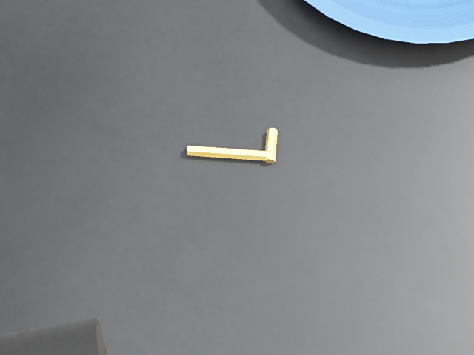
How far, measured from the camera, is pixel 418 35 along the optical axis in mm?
845

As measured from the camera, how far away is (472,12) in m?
0.857

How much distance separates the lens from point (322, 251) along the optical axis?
807mm

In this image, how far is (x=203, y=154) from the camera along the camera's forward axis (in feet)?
2.718

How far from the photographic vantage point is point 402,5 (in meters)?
0.864

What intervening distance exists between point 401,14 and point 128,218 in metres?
0.209

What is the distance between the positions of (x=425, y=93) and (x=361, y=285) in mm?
130

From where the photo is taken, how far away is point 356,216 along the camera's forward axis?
81.5 centimetres

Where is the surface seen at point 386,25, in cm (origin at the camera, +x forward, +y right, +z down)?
(85.0, 9.0, -9.2)

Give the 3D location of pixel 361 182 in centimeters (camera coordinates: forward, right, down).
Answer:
(82.5, 7.3, 0.3)

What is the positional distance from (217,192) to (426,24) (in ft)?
0.543

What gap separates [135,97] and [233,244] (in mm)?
112

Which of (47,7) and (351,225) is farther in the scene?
(47,7)

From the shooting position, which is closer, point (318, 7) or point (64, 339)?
point (64, 339)

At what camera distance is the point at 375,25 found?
849 millimetres

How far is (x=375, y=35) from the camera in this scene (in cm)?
84.4
